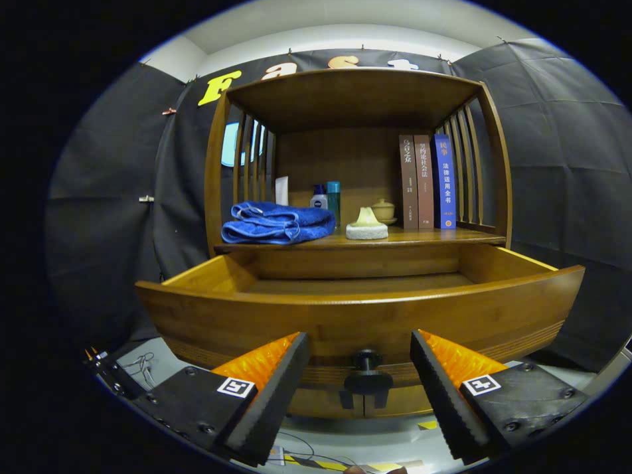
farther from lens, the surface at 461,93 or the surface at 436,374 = surface at 461,93
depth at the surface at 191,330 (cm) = 18.3
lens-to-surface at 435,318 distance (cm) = 13.8
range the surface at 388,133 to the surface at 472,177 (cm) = 33.4
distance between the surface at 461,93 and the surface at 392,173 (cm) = 35.8
